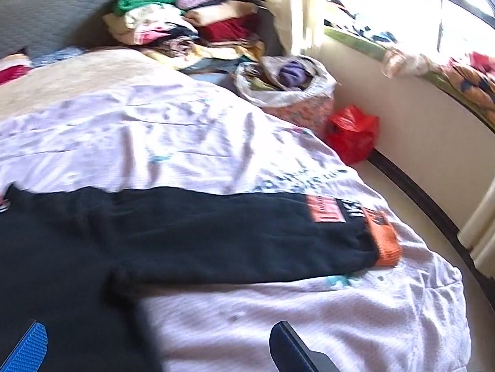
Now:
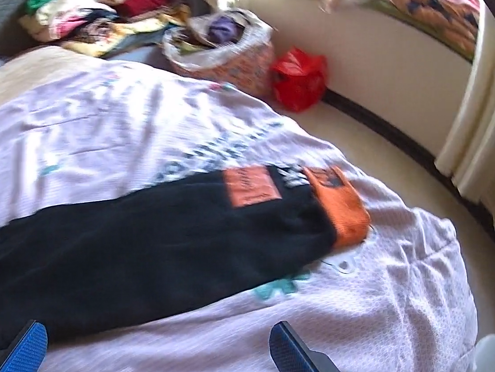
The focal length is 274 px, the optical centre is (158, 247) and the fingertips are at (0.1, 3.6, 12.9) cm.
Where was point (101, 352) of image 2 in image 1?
[219, 298]
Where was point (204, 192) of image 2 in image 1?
[294, 206]
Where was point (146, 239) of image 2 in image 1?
[253, 228]
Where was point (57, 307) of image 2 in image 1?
[180, 260]
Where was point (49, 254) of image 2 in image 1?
[170, 222]
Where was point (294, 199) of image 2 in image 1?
[354, 225]
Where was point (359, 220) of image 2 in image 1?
[394, 250]
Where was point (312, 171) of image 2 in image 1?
[366, 210]
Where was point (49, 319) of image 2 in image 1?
[172, 268]
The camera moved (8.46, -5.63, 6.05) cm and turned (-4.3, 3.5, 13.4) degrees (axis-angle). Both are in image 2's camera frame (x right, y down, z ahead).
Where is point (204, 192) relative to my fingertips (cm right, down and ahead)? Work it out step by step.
In image 1: (294, 206)
Lens distortion: too large to triangulate
Estimated depth ≈ 24.2 cm
Right of the camera ≈ 4.2 cm
Down from the camera ≈ -5.0 cm
Offset = (right, down, depth) - fingertips = (4.2, -5.0, 24.2) - (0.1, 3.6, 12.9) = (4.1, -8.6, 11.3) cm
Would the fingertips close on that exact spot? no
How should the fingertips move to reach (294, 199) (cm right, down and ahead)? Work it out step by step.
In image 1: (354, 225)
Lens distortion: too large to triangulate
Estimated depth ≈ 21.7 cm
Right of the camera ≈ 12.0 cm
Down from the camera ≈ -4.2 cm
Offset = (right, down, depth) - fingertips = (12.0, -4.2, 21.7) - (0.1, 3.6, 12.9) = (11.9, -7.8, 8.8) cm
Would the fingertips close on that exact spot? no
